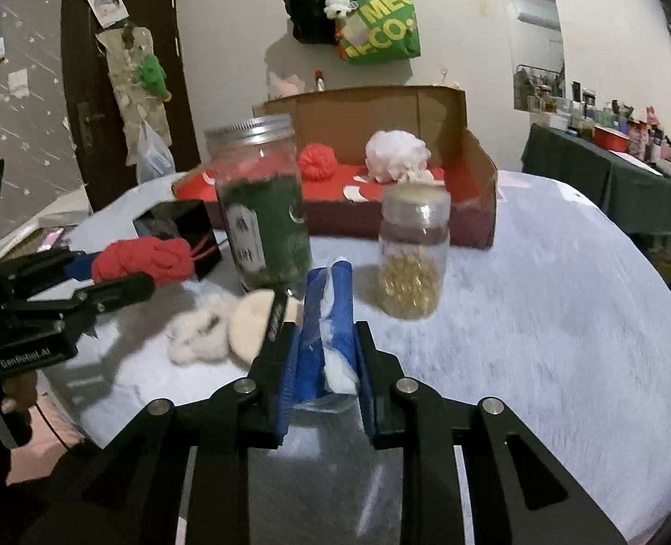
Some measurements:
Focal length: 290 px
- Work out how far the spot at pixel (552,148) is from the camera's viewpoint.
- It's roughly 78.4 centimetres from the lens.
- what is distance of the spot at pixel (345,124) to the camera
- Roughly 44.1 centimetres from the viewpoint.
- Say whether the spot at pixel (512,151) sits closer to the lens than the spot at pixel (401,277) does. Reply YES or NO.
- NO
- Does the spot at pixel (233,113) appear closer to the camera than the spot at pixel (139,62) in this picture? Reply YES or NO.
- NO
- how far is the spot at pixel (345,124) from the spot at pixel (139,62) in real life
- 132.9 centimetres
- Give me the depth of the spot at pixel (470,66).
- Depth: 90.7 centimetres.
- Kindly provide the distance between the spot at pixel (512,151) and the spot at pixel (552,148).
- roughly 30.3 centimetres
